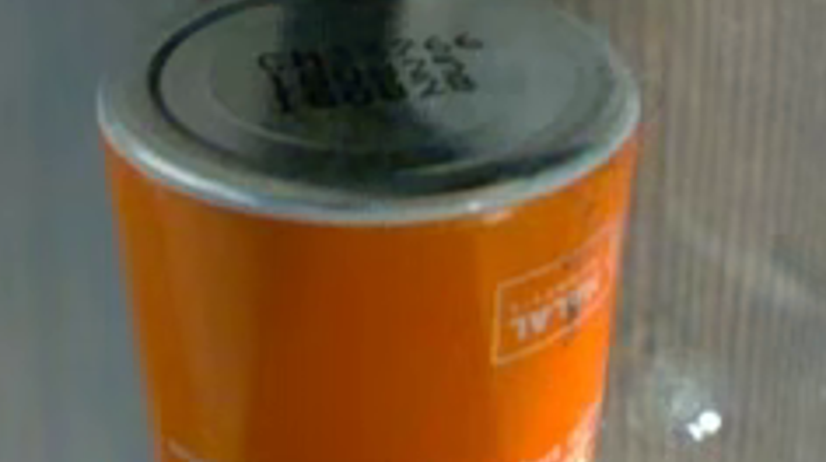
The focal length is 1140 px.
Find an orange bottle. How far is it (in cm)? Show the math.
Position in the image: (372, 124)
Edge pixels: (152, 400), (600, 395)
Size in the image = √((600 − 152)² + (400 − 395)²) = 448 px
Actual size ≈ 2.5 cm
Depth = focal length × actual size ÷ size in the image = 1140 × 2.5 ÷ 448 = 6.4 cm
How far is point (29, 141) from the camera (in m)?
0.134
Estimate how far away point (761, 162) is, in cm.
13.0
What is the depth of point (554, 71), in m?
0.065
